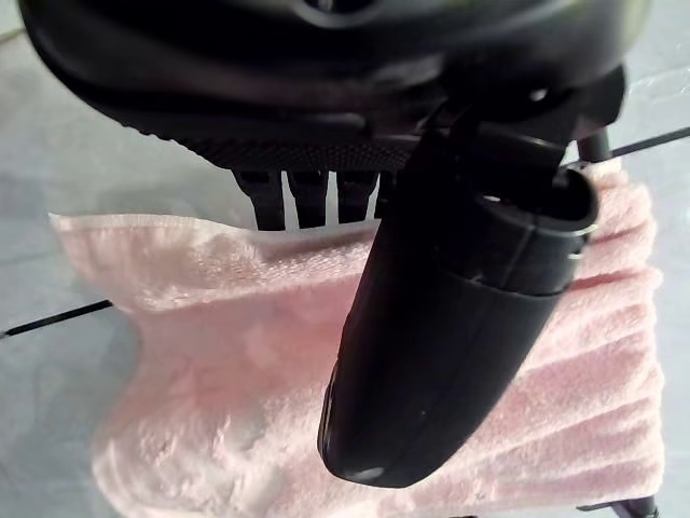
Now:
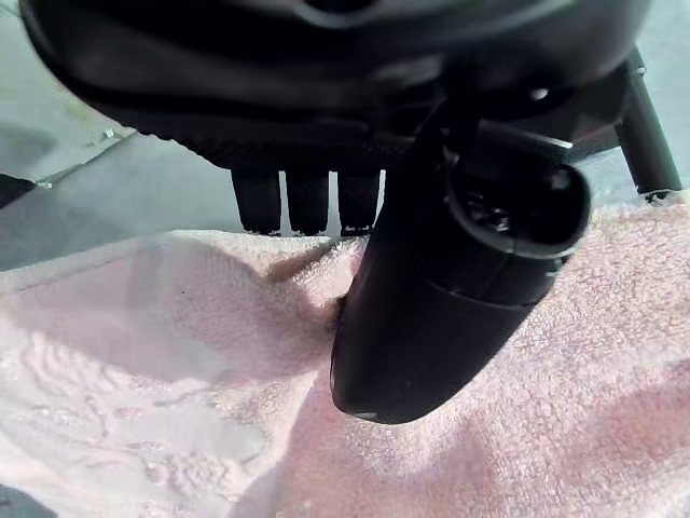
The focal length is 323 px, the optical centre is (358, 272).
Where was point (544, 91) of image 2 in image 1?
on the gripper
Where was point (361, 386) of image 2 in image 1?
on the gripper
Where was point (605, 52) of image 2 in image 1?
on the gripper
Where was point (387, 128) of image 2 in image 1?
on the gripper
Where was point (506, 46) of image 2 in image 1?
on the gripper
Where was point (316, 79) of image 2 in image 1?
on the gripper
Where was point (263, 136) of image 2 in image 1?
on the gripper
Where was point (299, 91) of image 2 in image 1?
on the gripper
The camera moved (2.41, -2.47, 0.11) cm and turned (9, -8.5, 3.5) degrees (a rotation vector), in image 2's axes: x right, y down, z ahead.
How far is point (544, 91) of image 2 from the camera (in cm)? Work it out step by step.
Same point in image 1: it moves with the camera, so can't triangulate
Depth: about 4.5 cm
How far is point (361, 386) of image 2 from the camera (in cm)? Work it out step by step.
Same point in image 1: it moves with the camera, so can't triangulate
Depth: about 7.8 cm
